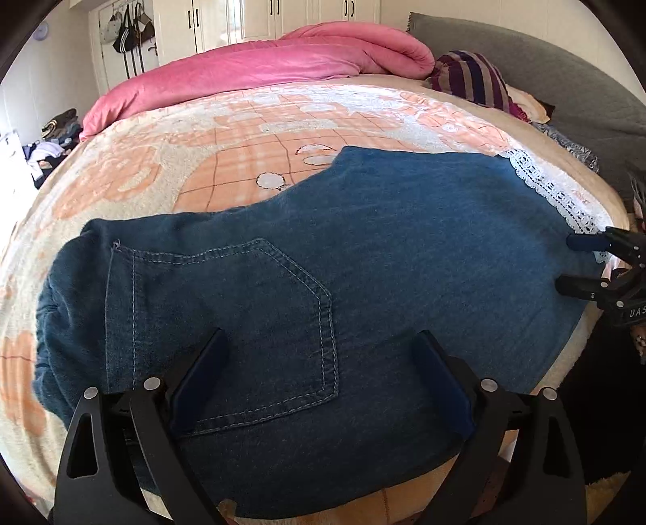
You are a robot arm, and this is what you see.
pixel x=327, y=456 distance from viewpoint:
7.1 centimeters
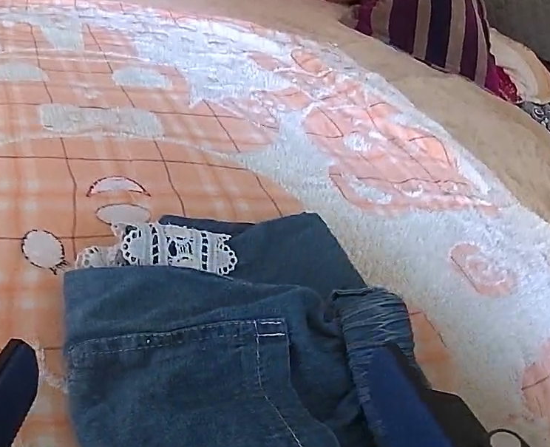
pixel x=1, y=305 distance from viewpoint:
19.9 centimeters
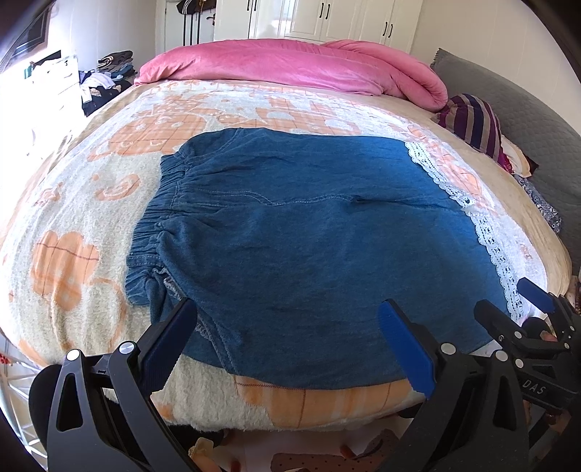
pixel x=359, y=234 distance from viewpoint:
21.8 centimeters
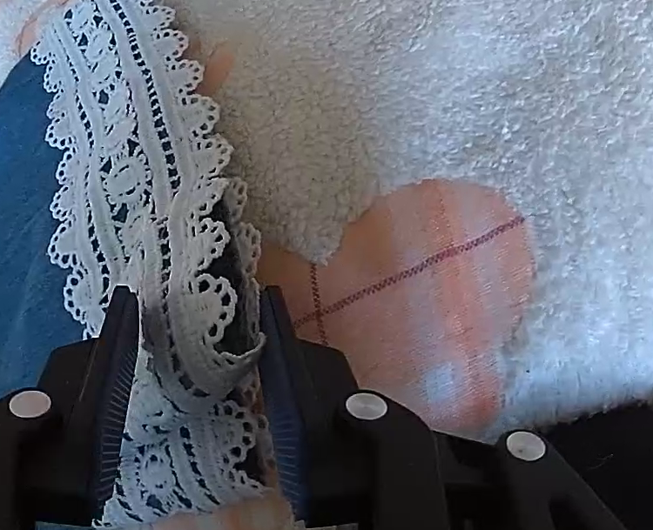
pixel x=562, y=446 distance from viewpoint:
11.8 centimeters
